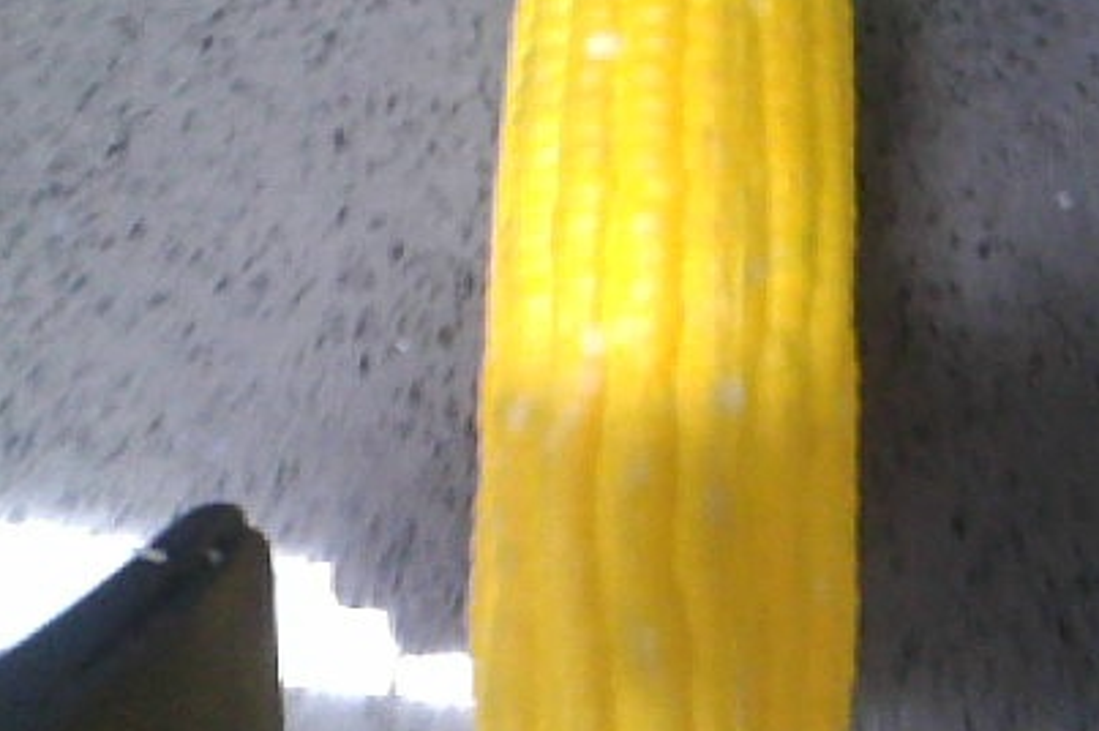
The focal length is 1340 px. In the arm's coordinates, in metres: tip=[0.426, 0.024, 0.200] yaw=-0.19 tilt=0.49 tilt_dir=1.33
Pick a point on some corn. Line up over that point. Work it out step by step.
Corn: at (666, 503)
Spot straight below the gripper: (706, 546)
Error right in the picture ≈ -0.005 m
Error up in the picture ≈ 0.005 m
Picture right, in the arm's axes = (cos(yaw), sin(yaw)) = (cos(-0.19), sin(-0.19)) = (0.982, -0.189)
Picture up, in the arm's axes = (-sin(yaw), cos(yaw)) = (0.189, 0.982)
Move = error right × picture right + error up × picture up = -0.005 × (0.982, -0.189) + 0.005 × (0.189, 0.982) = (-0.004, 0.006) m
New position = tip + move = (0.426, 0.024) + (-0.004, 0.006) = (0.422, 0.030) m
Distance to move = √((-0.004)² + 0.006²) = 0.007 m
Lined up before the move (within 0.02 m)? 0.007 < 0.02, so yes
